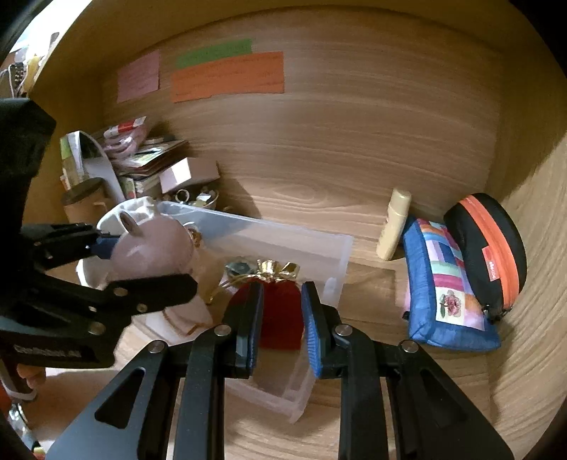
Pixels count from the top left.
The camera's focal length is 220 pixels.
How far is the gold bow located at (269,270) from me, looking through this camera? Answer: 20.8 cm
the cream bottle located at (393,223) further than 40 cm from cam Answer: No
Would you say the blue patchwork pouch located at (447,287) lies more than 10 cm from where the camera is? Answer: Yes
From where this photo was taken, how far away is the point at (212,332)? Answer: 7.7 cm
